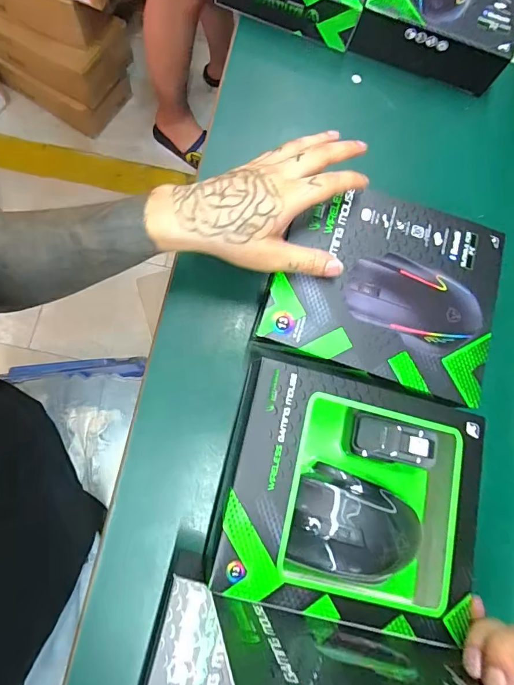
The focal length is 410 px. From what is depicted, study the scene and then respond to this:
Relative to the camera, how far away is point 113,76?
981 millimetres

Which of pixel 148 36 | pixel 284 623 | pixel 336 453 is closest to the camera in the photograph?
pixel 284 623

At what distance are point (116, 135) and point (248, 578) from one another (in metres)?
1.212

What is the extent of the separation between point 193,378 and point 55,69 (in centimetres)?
102.9

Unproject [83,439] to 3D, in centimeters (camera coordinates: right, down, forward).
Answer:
(-19.7, 10.7, 47.2)

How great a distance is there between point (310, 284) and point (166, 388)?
154 mm

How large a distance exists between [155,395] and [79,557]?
20.9cm

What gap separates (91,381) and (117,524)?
8.65 inches

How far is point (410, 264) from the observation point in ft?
1.139

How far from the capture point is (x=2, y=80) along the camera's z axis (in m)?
1.056

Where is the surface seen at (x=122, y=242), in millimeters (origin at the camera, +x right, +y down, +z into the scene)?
(-101, -76, 297)

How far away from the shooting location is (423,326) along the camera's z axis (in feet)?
1.124

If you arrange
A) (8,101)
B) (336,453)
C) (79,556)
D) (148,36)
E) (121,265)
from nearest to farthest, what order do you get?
1. (121,265)
2. (336,453)
3. (79,556)
4. (148,36)
5. (8,101)

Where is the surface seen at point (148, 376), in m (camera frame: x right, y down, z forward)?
(-0.095, 0.027, 0.361)

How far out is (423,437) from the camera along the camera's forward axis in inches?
13.48

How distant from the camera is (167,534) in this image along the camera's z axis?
348mm

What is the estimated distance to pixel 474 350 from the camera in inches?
13.51

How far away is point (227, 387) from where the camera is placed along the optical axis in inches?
14.42

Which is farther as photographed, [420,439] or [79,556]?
[79,556]

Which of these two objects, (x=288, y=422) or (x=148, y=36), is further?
(x=148, y=36)

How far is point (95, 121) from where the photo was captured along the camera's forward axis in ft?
3.529

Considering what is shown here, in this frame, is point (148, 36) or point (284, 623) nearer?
point (284, 623)

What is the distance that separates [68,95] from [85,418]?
96.1 cm
